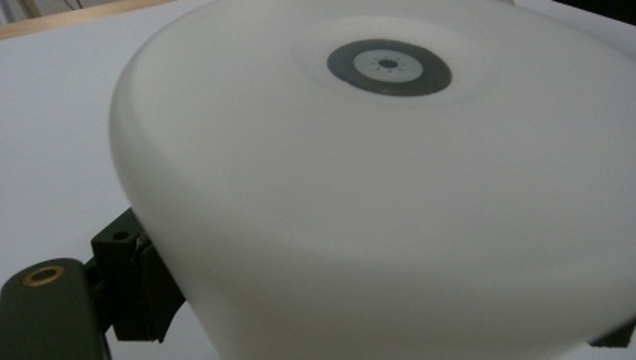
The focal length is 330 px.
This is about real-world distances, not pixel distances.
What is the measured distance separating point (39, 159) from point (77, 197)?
44 millimetres

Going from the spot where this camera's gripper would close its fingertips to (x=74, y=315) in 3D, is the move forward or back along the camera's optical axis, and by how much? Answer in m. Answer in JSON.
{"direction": "back", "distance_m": 0.053}

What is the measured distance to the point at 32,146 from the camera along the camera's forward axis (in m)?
0.203

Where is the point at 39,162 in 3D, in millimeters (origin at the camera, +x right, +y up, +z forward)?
(-168, 11, 195)

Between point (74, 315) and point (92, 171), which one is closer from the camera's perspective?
point (74, 315)

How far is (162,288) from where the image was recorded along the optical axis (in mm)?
80

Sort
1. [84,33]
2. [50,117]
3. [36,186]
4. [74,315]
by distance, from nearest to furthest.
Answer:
[74,315], [36,186], [50,117], [84,33]

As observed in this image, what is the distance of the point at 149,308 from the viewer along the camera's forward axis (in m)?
0.076

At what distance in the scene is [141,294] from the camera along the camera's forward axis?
0.243ft

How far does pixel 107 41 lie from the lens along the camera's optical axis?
29.0 centimetres

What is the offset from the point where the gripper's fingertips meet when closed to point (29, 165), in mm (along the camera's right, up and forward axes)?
(-182, 11, 82)

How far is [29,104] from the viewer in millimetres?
229

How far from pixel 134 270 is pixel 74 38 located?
31.9cm

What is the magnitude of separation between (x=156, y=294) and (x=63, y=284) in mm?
19

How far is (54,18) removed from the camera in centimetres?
33.2

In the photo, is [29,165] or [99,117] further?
[99,117]

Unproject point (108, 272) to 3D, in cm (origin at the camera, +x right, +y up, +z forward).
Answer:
(-4.7, -2.1, 7.2)

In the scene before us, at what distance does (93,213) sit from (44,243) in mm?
25

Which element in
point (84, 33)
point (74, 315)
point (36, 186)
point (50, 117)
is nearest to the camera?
point (74, 315)

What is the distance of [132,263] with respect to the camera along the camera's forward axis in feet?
0.235

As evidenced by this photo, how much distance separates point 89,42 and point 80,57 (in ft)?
0.085

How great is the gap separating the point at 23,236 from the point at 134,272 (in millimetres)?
142

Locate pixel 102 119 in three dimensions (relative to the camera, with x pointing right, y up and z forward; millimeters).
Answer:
(-148, 42, 223)

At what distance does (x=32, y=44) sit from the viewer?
28.1 centimetres

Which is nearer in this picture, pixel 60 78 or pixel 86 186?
pixel 86 186

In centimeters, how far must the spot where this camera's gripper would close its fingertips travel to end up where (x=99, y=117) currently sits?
20.1
